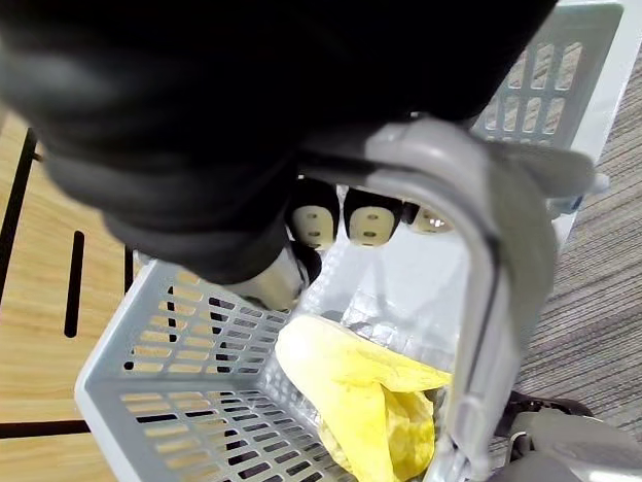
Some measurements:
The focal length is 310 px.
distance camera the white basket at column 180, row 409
It's 0.286 m away.

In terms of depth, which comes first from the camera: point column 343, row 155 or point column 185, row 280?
Point column 343, row 155 is closest.

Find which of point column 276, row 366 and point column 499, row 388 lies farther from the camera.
The more distant is point column 276, row 366.

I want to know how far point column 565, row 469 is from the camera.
I'd say 0.194 m.

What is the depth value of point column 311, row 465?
Around 0.283 m.

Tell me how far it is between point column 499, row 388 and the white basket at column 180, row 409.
approx 0.301 m

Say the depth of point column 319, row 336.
Roughly 0.352 m.

